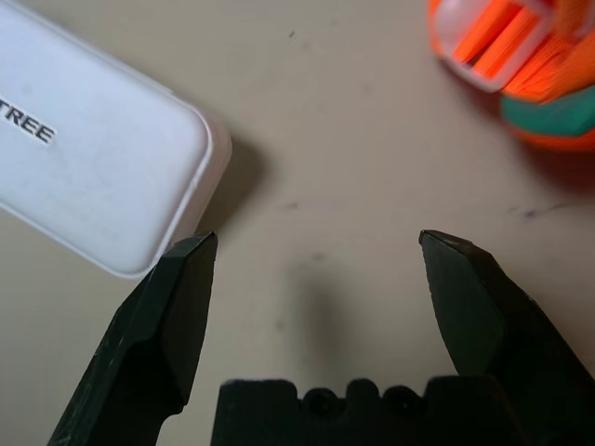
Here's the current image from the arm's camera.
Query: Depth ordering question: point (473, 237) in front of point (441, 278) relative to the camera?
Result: No.
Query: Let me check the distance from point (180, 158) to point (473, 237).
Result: ~133 mm
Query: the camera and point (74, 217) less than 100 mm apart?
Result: No.
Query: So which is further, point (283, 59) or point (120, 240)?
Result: Point (283, 59) is the farther one.
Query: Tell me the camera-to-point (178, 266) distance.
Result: Around 99 mm.
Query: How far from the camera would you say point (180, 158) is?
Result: It's about 168 mm away.
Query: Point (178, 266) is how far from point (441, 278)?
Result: I get 77 mm.
